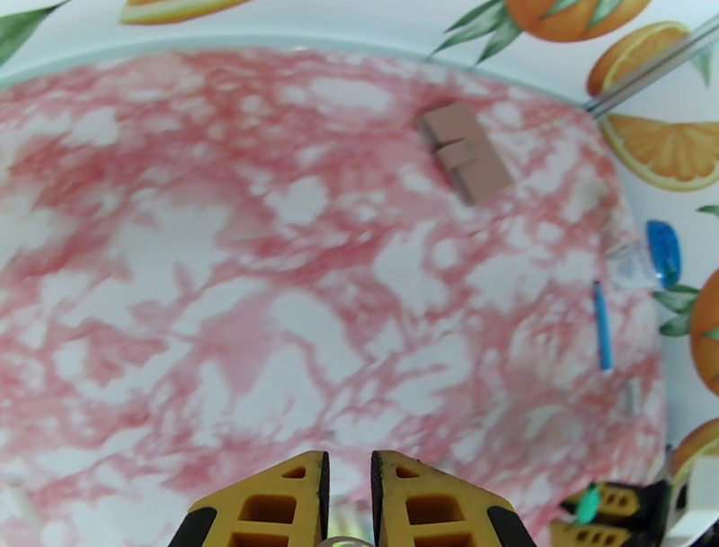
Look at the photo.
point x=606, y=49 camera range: 40.5 centimeters
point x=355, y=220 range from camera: 30.6 centimeters
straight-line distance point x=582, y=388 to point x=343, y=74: 43.9 centimeters
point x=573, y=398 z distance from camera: 36.9 centimeters
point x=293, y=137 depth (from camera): 30.1 centimeters
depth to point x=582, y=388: 37.8 centimeters
